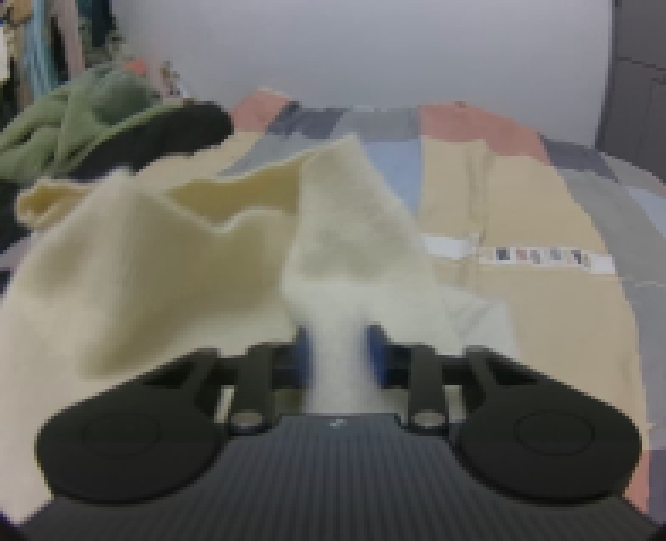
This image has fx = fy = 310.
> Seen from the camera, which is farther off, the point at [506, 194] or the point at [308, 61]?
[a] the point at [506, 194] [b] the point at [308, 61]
[b] the point at [308, 61]
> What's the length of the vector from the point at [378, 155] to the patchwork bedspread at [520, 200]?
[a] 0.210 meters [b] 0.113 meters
[a] 0.210 meters
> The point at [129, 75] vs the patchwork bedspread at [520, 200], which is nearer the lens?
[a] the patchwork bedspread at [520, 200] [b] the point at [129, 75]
[a] the patchwork bedspread at [520, 200]
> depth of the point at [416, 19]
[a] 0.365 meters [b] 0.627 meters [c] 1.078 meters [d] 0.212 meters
[c] 1.078 meters
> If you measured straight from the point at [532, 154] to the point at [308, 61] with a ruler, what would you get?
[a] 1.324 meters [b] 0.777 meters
[a] 1.324 meters
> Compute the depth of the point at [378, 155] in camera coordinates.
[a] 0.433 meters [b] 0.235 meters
[a] 0.433 meters
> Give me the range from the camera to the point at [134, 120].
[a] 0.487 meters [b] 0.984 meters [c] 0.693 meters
[a] 0.487 meters
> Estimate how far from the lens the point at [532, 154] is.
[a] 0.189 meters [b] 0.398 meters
[b] 0.398 meters
